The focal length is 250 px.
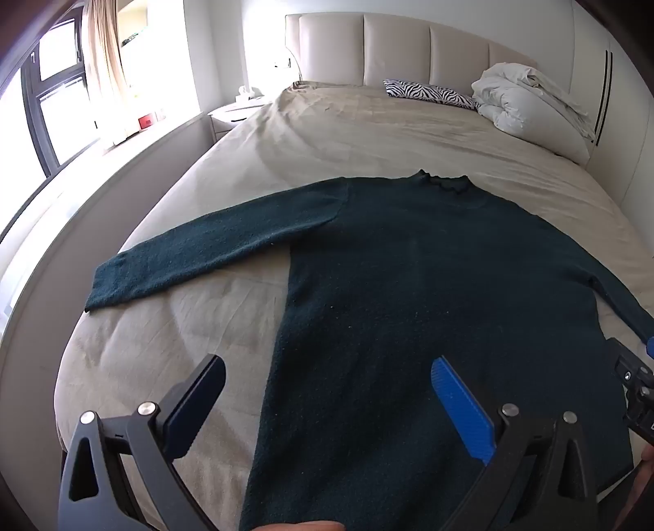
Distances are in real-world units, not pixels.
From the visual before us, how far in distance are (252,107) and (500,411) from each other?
5.991 feet

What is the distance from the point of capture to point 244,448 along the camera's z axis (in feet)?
0.55

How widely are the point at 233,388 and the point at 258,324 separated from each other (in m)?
0.07

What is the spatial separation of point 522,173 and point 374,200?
54.5 cm

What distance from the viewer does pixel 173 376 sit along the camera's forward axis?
20.5cm

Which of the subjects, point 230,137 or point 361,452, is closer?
point 361,452

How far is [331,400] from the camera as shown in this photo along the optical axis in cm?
19.3

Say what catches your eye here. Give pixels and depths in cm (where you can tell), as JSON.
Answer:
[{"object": "dark green long-sleeved sweater", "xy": [408, 286], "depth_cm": 26.1}, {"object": "padded headboard", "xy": [408, 49]}, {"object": "low ledge", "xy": [122, 163]}, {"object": "beige bed sheet", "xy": [327, 135], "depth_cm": 58.2}]

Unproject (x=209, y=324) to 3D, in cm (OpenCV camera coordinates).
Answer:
(-12.4, 4.4, 24.2)

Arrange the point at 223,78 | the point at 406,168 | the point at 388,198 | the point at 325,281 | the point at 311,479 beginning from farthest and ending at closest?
1. the point at 223,78
2. the point at 406,168
3. the point at 388,198
4. the point at 325,281
5. the point at 311,479

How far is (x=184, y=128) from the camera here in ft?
4.09

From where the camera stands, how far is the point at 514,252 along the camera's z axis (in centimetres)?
29.1

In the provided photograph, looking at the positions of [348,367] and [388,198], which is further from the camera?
[388,198]

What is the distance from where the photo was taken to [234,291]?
0.27 meters

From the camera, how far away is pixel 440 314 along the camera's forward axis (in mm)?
242

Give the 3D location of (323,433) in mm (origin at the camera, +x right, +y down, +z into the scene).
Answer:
(-3, 121, 175)

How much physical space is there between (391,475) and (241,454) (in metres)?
0.12

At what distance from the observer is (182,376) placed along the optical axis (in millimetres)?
206
